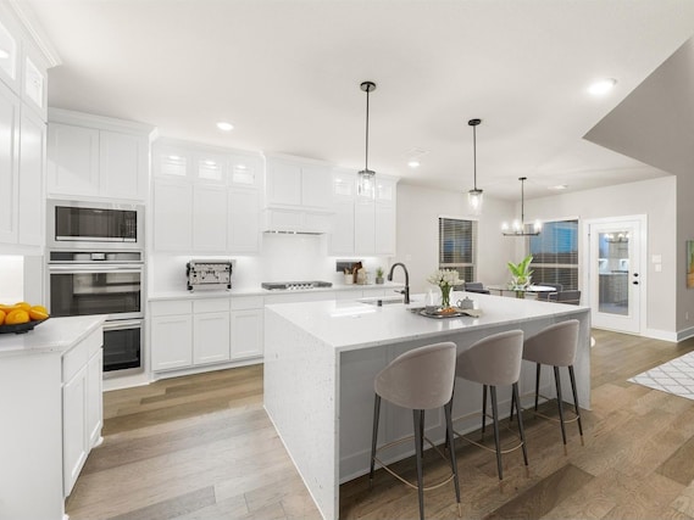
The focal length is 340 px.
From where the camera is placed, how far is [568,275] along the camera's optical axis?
6797 millimetres

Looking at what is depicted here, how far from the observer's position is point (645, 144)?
447 cm

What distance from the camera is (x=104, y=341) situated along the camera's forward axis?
138 inches

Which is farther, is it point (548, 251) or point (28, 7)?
point (548, 251)

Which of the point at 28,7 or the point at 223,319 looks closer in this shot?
the point at 28,7

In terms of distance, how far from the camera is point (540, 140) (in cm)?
378

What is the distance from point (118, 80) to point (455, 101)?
2731 millimetres

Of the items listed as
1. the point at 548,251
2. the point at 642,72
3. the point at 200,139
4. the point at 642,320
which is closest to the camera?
the point at 642,72

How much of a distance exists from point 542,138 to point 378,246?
268cm

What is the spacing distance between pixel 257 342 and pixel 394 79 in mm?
3294

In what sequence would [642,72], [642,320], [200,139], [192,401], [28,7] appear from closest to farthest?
[28,7] < [642,72] < [192,401] < [200,139] < [642,320]

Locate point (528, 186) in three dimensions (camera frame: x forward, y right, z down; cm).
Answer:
(618, 344, -138)

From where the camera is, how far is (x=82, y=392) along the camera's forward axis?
210 centimetres

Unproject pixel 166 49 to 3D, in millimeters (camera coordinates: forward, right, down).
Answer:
(2278, -1183, -1392)

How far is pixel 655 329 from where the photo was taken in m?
5.42

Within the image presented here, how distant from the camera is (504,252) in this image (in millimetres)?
7638

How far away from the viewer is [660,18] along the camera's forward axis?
1811 mm

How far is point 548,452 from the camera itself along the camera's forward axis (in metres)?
2.31

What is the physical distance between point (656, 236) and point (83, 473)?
305 inches

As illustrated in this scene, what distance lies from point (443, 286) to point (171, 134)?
11.3 ft

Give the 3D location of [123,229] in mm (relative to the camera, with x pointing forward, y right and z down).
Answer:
(3597, -2299, -317)

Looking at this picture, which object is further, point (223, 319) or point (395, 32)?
point (223, 319)

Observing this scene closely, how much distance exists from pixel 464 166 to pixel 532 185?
6.79ft
